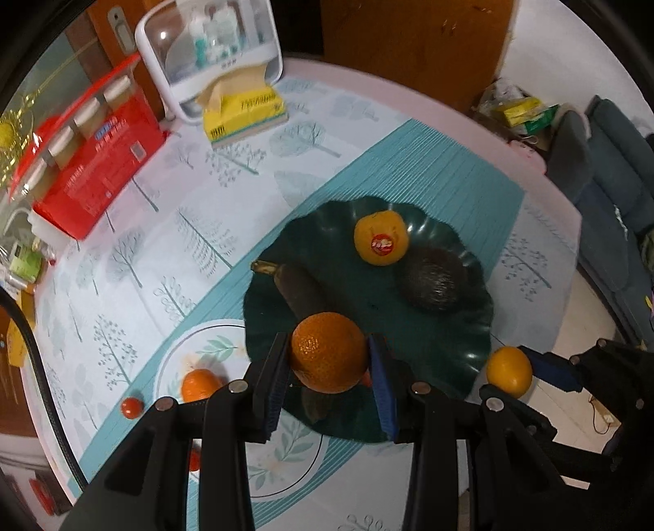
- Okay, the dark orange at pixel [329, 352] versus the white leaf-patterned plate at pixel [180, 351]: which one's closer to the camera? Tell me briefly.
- That's the dark orange.
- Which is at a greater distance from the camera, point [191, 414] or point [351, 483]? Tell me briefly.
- Point [351, 483], by depth.
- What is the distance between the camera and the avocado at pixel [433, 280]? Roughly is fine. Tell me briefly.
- Maybe 7 in.
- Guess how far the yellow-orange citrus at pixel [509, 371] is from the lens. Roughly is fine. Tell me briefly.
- That's 4 in.
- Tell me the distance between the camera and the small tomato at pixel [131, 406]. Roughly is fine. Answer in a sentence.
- The camera is 8 in from the small tomato at pixel [131, 406].
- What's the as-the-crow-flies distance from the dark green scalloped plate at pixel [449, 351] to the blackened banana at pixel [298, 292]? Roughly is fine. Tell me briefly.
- Around 6 in.
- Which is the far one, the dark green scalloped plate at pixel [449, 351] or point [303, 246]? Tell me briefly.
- Point [303, 246] is the farther one.
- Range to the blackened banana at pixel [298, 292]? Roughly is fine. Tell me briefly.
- That's 9 in.
